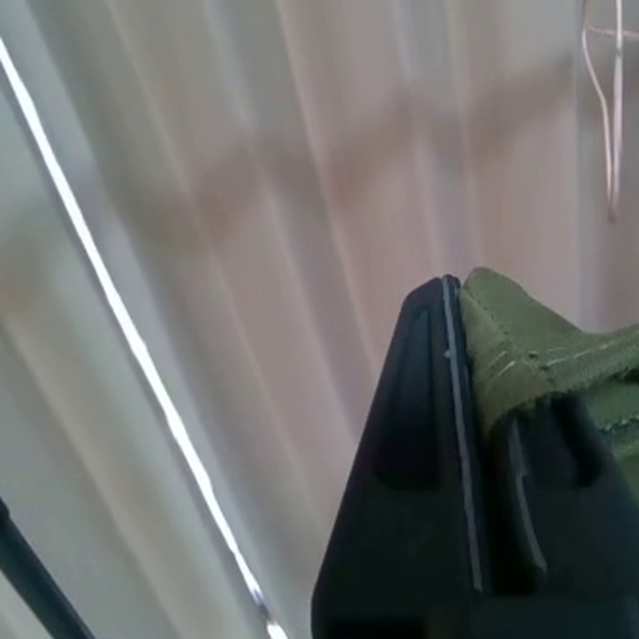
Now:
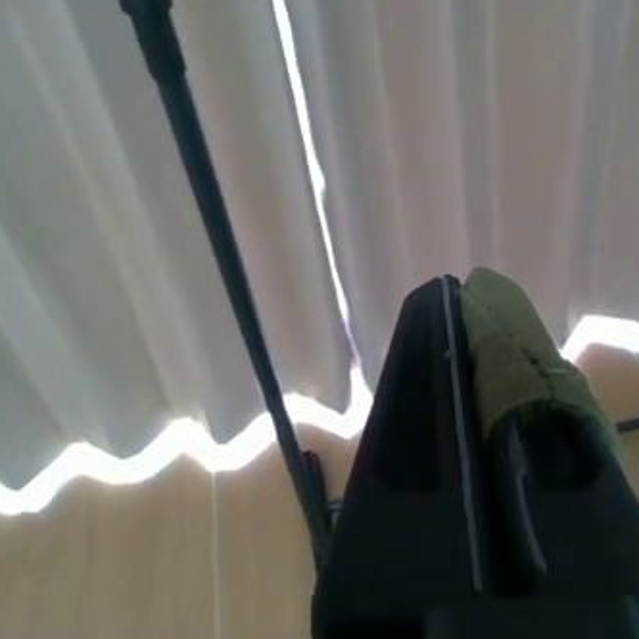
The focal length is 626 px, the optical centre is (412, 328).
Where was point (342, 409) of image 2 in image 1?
out of view
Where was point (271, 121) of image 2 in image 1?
[140, 427]
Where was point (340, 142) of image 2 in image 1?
[217, 429]
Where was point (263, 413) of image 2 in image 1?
out of view
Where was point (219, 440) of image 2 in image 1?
out of view
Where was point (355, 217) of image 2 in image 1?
[247, 492]
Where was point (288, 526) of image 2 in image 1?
out of view
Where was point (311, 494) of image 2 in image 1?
out of view
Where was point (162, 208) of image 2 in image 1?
[31, 533]
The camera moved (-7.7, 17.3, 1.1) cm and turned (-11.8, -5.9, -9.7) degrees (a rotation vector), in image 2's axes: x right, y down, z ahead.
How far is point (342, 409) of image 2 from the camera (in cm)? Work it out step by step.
Match in image 1: out of view, so can't triangulate
Depth ≈ 111.9 cm
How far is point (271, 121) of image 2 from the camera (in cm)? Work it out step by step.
Match in image 1: (140, 427)
Lens distortion: small
With the camera's turn undone = (140, 427) rotated by (11.8, 5.9, 9.7) degrees = (213, 257)
Disparity in y = 257 - 121 = 136 px
Pixels from centre = 257 - 328 = -71 px
Depth = (focal length * move down - pixels from centre * move ahead) / disparity = (626 * 17.3 - (-71) * 1.1) / 136 = (10829.8 - (-78.1)) / 136 = 10907.9 / 136 = 80.2 cm
